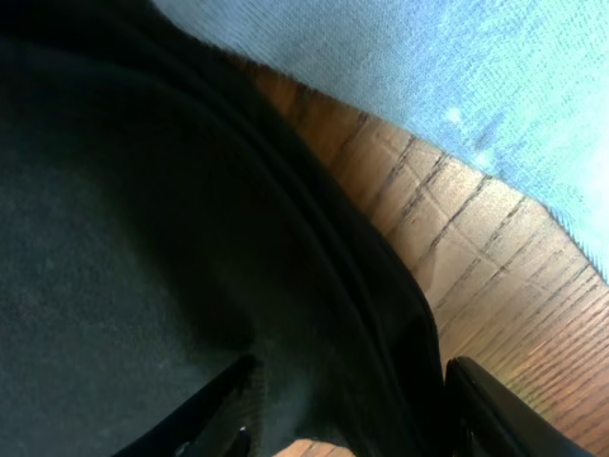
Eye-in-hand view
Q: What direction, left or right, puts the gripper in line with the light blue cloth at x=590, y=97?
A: right
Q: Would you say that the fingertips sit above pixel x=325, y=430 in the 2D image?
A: yes
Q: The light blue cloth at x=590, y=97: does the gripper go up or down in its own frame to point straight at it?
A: up
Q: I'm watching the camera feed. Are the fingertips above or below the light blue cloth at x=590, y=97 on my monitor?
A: below
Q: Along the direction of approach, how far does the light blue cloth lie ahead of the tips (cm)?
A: about 1.2 cm
